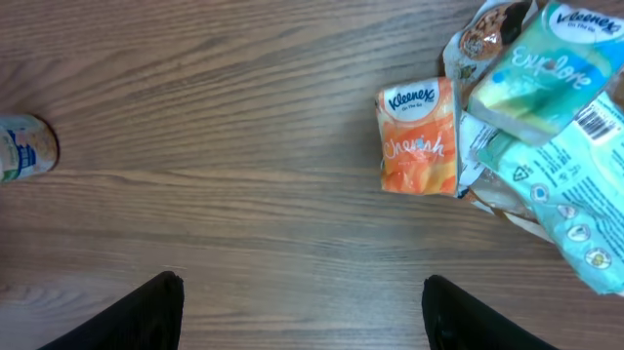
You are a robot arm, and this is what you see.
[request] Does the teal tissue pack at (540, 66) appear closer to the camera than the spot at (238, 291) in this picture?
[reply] Yes.
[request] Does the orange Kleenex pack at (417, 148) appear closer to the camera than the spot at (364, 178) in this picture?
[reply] Yes.
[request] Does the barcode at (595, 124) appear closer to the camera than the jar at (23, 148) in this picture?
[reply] Yes.
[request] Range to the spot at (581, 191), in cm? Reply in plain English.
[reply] The estimated depth of the spot at (581, 191) from the camera is 18.9 centimeters.
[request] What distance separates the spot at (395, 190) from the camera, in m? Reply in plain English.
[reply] The spot at (395, 190) appears at a camera distance of 0.227 meters.
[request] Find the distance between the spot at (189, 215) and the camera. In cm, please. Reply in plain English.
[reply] Relative to the camera, the spot at (189, 215) sits at a depth of 33.1 centimeters.
